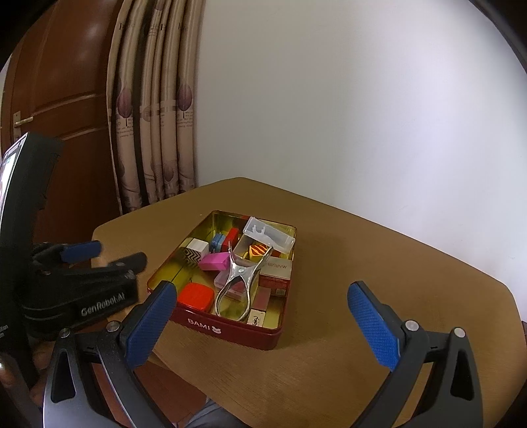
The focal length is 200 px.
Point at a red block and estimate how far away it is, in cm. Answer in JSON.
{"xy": [231, 237], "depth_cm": 35.6}
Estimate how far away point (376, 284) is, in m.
0.333
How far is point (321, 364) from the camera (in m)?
0.205
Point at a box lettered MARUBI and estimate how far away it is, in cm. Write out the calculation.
Pixel: (276, 272)
Edge pixels: (272, 295), (278, 257)
Size in pixels = √((278 − 272)² + (295 − 257)²) = 38 px
Physical size ≈ 5.8 cm
Depth = focal length × physical size / size in pixels = 200 × 5.8 / 38 = 30.5 cm
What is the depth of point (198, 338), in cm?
22.7
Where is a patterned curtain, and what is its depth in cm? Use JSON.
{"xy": [155, 115], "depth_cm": 70.6}
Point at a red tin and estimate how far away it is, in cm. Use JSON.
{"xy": [231, 328], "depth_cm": 21.0}
